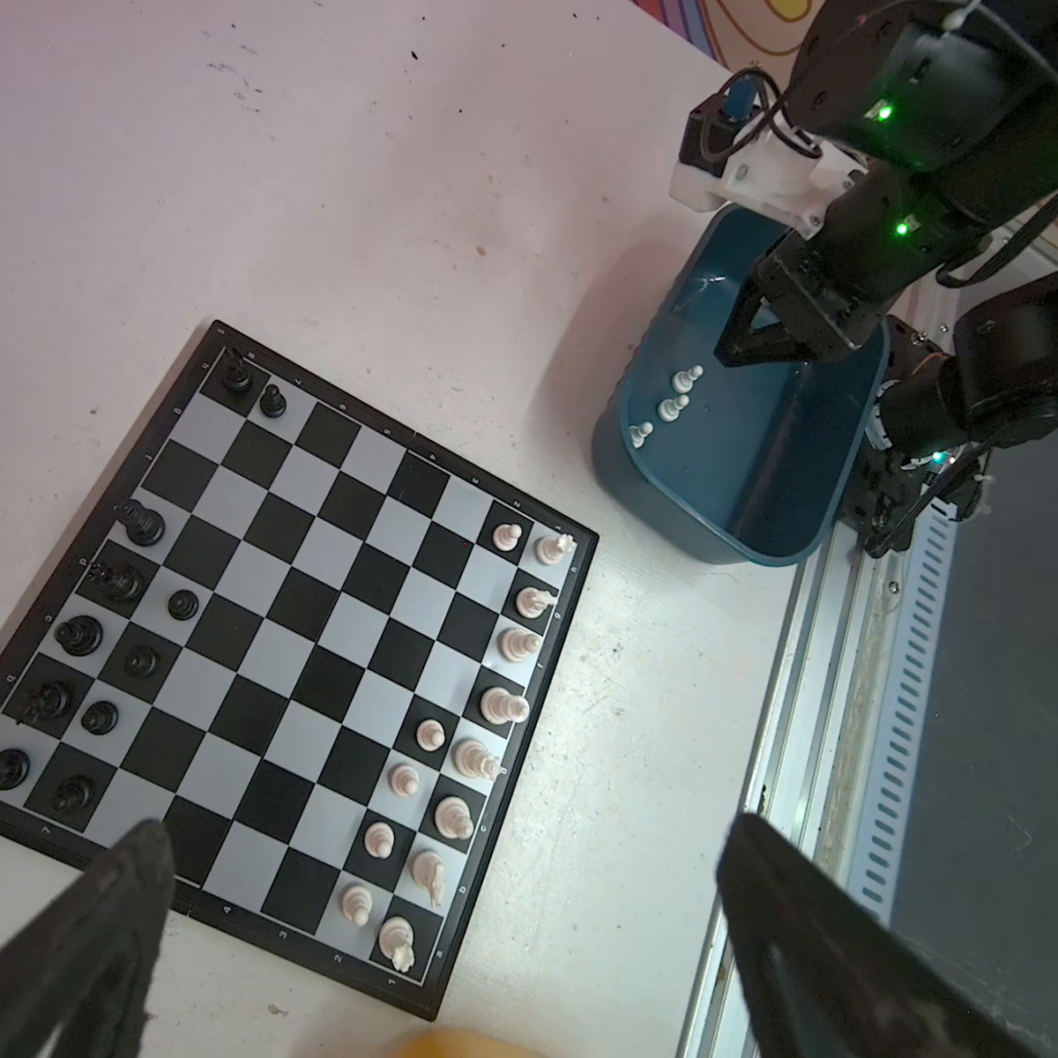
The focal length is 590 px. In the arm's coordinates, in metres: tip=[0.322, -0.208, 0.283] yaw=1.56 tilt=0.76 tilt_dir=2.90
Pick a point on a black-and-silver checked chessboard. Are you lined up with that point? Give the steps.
Black-and-silver checked chessboard: pixel (341, 567)
Where the gripper would land, going straight down: (336, 742)
Gap right in the image ≈ -0.001 m
Gap up in the image ≈ 0.094 m
Image right, in the arm's axes = (cos(yaw), sin(yaw)) = (cos(1.56), sin(1.56)) = (0.011, 1.000)
Image up, in the arm's axes = (-sin(yaw), cos(yaw)) = (-1.000, 0.011)
Move = gap right × image right + gap up × image up = -0.001 × (0.011, 1.000) + 0.094 × (-1.000, 0.011) = (-0.094, 0.000) m
Goal = tip + move = (0.322, -0.208) + (-0.094, 0.000) = (0.228, -0.208) m
Distance to move = √((-0.094)² + 0.000²) = 0.094 m
Lined up (within 0.02 m)? 0.094 ≥ 0.02, so no
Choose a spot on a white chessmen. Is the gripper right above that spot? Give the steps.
White chessmen: pixel (394, 935)
Where the gripper would land, going straight down: (336, 742)
Gap right in the image ≈ 0.034 m
Gap up in the image ≈ -0.090 m
Image right, in the arm's axes = (cos(yaw), sin(yaw)) = (cos(1.56), sin(1.56)) = (0.011, 1.000)
Image up, in the arm's axes = (-sin(yaw), cos(yaw)) = (-1.000, 0.011)
Move = gap right × image right + gap up × image up = 0.034 × (0.011, 1.000) + (-0.090) × (-1.000, 0.011) = (0.090, 0.033) m
Goal = tip + move = (0.322, -0.208) + (0.090, 0.033) = (0.412, -0.175) m
Distance to move = √(0.090² + 0.033²) = 0.096 m
Lined up (within 0.02 m)? 0.096 ≥ 0.02, so no
